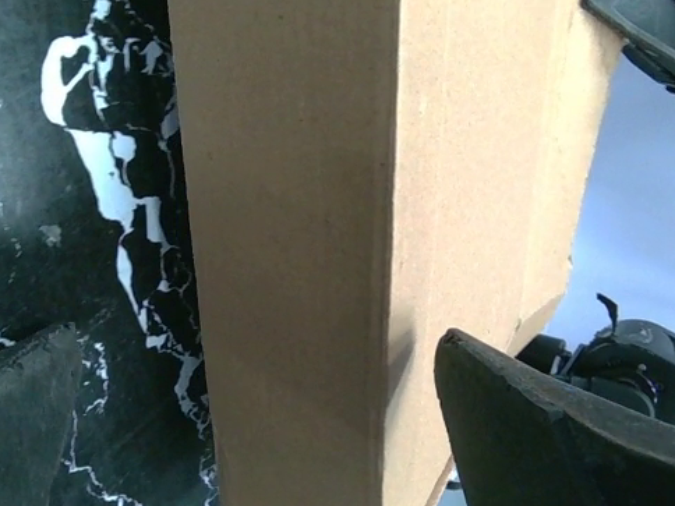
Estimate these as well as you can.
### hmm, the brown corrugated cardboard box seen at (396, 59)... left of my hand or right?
right

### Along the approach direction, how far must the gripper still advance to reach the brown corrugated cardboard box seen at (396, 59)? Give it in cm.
1.9 cm

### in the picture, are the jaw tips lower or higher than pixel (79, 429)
higher

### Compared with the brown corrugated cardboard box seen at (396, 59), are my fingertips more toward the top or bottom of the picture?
bottom

